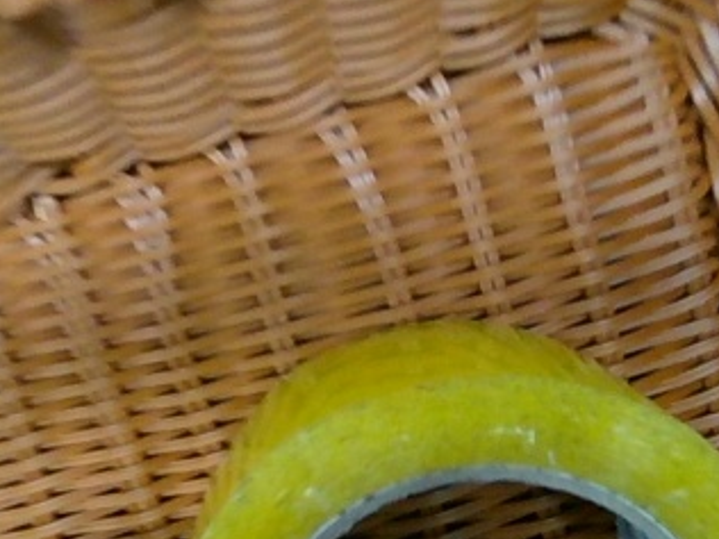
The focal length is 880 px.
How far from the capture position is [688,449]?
14.4 cm

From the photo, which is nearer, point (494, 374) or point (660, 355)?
point (494, 374)

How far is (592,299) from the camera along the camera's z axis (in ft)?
0.639

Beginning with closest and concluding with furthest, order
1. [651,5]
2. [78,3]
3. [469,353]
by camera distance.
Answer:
[78,3], [469,353], [651,5]

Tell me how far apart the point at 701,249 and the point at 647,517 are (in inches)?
2.80

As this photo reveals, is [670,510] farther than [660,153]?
No

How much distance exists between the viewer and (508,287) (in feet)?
0.632

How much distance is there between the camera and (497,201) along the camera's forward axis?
191mm

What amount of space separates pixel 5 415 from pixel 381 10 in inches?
4.53

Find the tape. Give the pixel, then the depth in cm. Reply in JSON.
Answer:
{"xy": [437, 396], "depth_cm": 14.0}

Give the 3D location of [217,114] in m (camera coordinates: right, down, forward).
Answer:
(-0.028, -0.030, 0.172)

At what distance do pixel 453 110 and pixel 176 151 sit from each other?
0.058m

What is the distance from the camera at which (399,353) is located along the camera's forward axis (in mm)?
165

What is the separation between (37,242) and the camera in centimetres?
18.2

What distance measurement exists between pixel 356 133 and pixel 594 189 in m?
0.052

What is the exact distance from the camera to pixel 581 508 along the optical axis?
0.200 meters

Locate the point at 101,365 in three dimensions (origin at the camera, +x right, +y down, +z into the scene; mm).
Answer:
(-56, 21, 185)

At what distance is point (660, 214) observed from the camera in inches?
7.64
